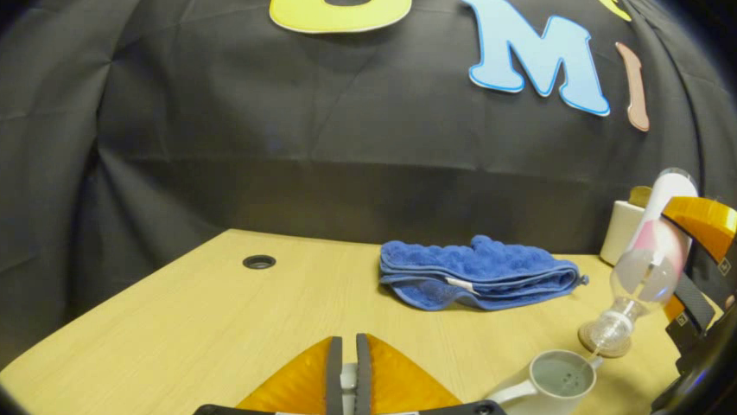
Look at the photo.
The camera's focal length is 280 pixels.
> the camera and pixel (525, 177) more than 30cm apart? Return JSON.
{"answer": true}
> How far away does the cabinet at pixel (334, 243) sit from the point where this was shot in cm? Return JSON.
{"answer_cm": null}
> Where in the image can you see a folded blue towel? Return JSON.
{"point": [475, 271]}
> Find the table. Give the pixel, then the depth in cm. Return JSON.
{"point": [182, 331], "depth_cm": 22.6}
